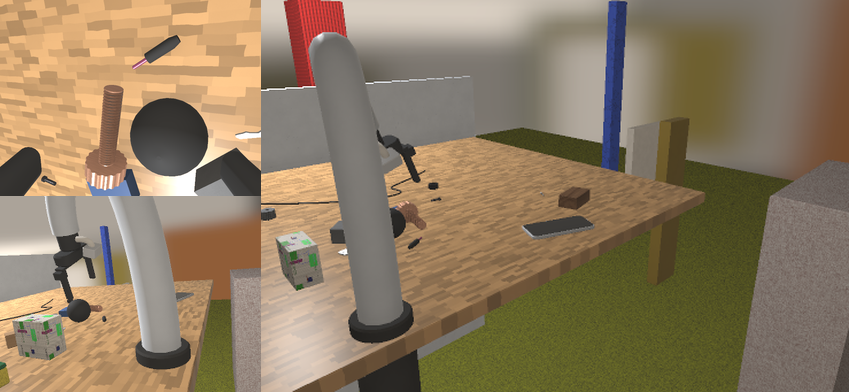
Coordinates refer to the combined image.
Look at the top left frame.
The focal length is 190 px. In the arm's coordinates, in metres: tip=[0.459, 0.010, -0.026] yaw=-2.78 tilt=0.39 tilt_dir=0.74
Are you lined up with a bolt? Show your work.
Bolt: at (106, 163)
Where the gripper would land: (148, 133)
Error right in the image ~ -0.054 m
Error up in the image ~ -0.068 m
Image right, in the arm's axes = (cos(yaw), sin(yaw)) = (cos(-2.78), sin(-2.78)) = (-0.935, -0.354)
Image up, in the arm's axes = (-sin(yaw), cos(yaw)) = (0.354, -0.935)
Move = error right * image right + error up * image up = -0.054 * (-0.935, -0.354) + (-0.068) * (0.354, -0.935) = (0.026, 0.083) m
Target = tip + move = (0.459, 0.010) + (0.026, 0.083) = (0.485, 0.093) m
Distance to move = sqrt(0.026**2 + 0.083**2) = 0.087 m
Lined up (within 0.02 m)? 0.087 >= 0.02, so no
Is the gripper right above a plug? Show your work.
Plug: at (159, 50)
Where the gripper would land: (148, 133)
Error right in the image ~ -0.008 m, ignoring height (the point only appears right of the landing spot because of the viewpoint)
Error up in the image ~ 0.054 m
Image right, in the arm's axes = (cos(yaw), sin(yaw)) = (cos(-2.78), sin(-2.78)) = (-0.935, -0.354)
Image up, in the arm's axes = (-sin(yaw), cos(yaw)) = (0.354, -0.935)
Move = error right * image right + error up * image up = -0.008 * (-0.935, -0.354) + 0.054 * (0.354, -0.935) = (0.027, -0.048) m
Target = tip + move = (0.459, 0.010) + (0.027, -0.048) = (0.486, -0.038) m
Distance to move = sqrt(0.027**2 + (-0.048)**2) = 0.055 m
Lined up (within 0.02 m)? 0.055 >= 0.02, so no
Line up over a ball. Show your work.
Ball: at (169, 137)
Where the gripper would land: (148, 133)
Error right in the image ~ 0.015 m
Error up in the image ~ 0.001 m
Image right, in the arm's axes = (cos(yaw), sin(yaw)) = (cos(-2.78), sin(-2.78)) = (-0.935, -0.354)
Image up, in the arm's axes = (-sin(yaw), cos(yaw)) = (0.354, -0.935)
Move = error right * image right + error up * image up = 0.015 * (-0.935, -0.354) + 0.001 * (0.354, -0.935) = (-0.014, -0.006) m
Target = tip + move = (0.459, 0.010) + (-0.014, -0.006) = (0.445, 0.004) m
Distance to move = sqrt((-0.014)**2 + (-0.006)**2) = 0.015 m
Lined up before moving (within 0.02 m)? 0.015 < 0.02, so yes
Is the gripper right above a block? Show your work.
Block: at (120, 191)
Where the gripper would land: (148, 133)
Error right in the image ~ -0.042 m
Error up in the image ~ -0.114 m
Image right, in the arm's axes = (cos(yaw), sin(yaw)) = (cos(-2.78), sin(-2.78)) = (-0.935, -0.354)
Image up, in the arm's axes = (-sin(yaw), cos(yaw)) = (0.354, -0.935)
Move = error right * image right + error up * image up = -0.042 * (-0.935, -0.354) + (-0.114) * (0.354, -0.935) = (-0.001, 0.121) m
Target = tip + move = (0.459, 0.010) + (-0.001, 0.121) = (0.458, 0.131) m
Distance to move = sqrt((-0.001)**2 + 0.121**2) = 0.121 m
Lined up (within 0.02 m)? 0.121 >= 0.02, so no
